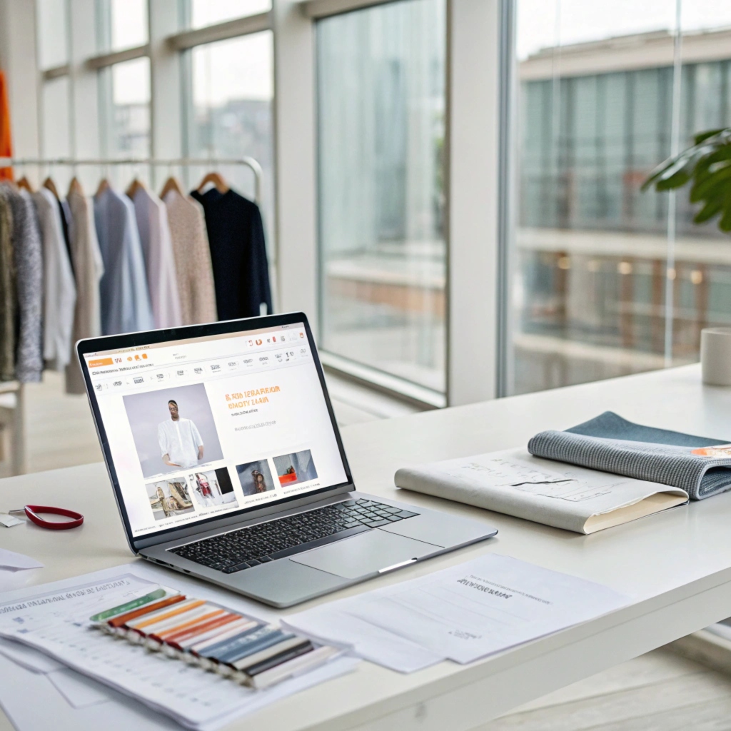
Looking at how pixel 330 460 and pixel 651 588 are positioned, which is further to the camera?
pixel 330 460

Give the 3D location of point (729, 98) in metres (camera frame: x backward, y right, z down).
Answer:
(-2.56, 1.00, -0.73)

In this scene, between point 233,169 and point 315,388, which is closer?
point 315,388

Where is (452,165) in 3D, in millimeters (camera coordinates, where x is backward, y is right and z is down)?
(-3143, 294, -672)

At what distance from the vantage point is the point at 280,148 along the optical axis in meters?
3.95

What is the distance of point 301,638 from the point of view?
76 centimetres

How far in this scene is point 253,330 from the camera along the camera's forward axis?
1.17 metres

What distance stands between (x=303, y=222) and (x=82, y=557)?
10.4 feet

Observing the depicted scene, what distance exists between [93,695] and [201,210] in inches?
98.2

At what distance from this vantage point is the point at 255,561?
3.18 ft

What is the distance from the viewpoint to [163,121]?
17.5 feet

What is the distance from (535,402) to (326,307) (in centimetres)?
268

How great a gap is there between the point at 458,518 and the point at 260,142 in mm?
3806

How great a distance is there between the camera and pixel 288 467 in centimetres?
114

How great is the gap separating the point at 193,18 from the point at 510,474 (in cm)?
441

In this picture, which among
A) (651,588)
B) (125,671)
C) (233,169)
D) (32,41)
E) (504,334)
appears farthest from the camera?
(32,41)

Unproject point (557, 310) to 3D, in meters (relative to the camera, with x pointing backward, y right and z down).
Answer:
(-3.19, 0.66, -0.19)

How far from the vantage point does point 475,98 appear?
3.13m

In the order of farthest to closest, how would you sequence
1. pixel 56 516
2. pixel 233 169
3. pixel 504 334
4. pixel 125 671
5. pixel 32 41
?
pixel 32 41 > pixel 233 169 > pixel 504 334 > pixel 56 516 > pixel 125 671

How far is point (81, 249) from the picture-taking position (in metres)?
2.97

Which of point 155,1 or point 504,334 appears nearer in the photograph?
point 504,334

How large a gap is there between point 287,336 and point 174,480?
10.0 inches

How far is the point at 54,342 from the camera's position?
293 cm
